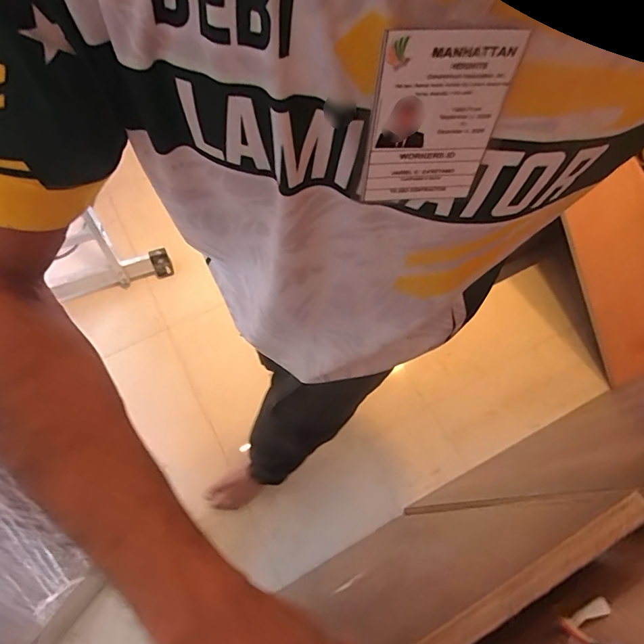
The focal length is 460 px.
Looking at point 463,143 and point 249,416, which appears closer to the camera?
point 463,143

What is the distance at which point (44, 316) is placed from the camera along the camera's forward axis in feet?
0.917

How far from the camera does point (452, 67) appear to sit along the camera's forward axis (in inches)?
7.23

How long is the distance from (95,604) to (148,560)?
1.210 meters

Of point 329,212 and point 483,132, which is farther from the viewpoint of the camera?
point 329,212

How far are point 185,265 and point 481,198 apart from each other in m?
1.450

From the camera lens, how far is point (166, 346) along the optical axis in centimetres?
147.5

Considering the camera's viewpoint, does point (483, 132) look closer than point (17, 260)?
Yes

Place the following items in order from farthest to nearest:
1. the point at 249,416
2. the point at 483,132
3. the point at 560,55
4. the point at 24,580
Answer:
1. the point at 249,416
2. the point at 24,580
3. the point at 483,132
4. the point at 560,55

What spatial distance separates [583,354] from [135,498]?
151.7cm

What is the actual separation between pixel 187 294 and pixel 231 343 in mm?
230

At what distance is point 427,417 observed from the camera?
1.384 m

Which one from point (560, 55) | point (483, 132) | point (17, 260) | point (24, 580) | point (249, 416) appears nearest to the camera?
point (560, 55)

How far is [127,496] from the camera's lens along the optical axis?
0.883ft

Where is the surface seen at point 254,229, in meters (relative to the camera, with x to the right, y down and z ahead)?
(-0.051, -0.069, 0.340)

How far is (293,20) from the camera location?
0.179 m

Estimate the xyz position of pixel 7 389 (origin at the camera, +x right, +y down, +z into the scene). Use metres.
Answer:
(-0.174, 0.038, 0.252)

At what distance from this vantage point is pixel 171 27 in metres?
0.191

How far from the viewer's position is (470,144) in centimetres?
21.6

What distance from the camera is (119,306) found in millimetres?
1434

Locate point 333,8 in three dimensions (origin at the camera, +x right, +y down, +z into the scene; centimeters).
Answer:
(0.5, -12.0, 17.4)

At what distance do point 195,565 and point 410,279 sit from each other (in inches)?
9.20

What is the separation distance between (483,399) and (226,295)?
42.54 inches
